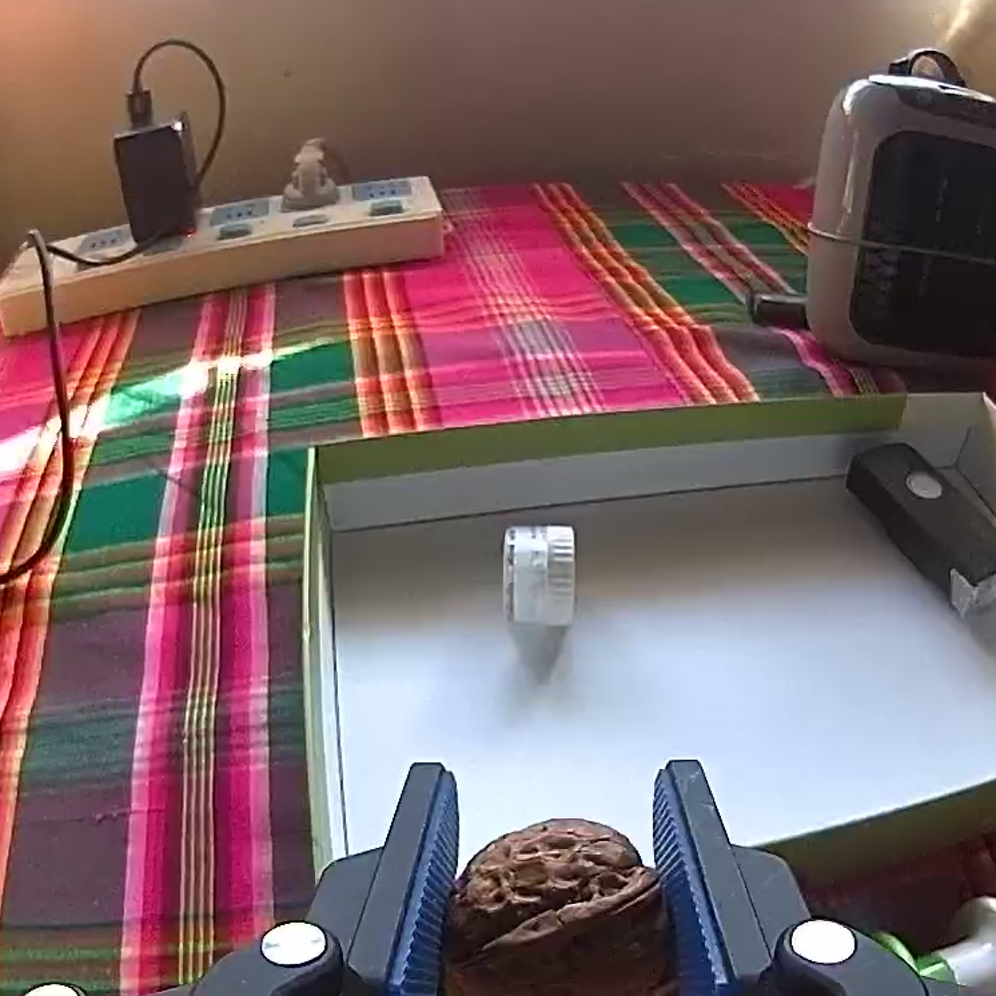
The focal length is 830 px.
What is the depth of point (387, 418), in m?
0.304
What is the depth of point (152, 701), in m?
0.210
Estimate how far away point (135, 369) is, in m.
0.337
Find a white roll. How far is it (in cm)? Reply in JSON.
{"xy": [540, 552], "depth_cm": 21.6}
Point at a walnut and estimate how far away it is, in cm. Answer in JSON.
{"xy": [554, 919], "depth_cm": 9.3}
